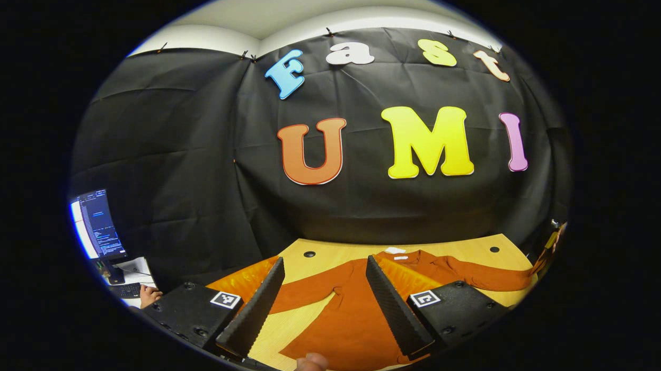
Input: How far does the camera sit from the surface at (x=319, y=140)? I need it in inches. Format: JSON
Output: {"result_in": 26.9}
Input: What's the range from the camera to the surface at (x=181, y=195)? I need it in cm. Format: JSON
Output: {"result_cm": 57.5}
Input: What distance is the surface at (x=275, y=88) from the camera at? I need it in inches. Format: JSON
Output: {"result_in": 29.0}
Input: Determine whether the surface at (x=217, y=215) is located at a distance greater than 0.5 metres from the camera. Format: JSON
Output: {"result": true}
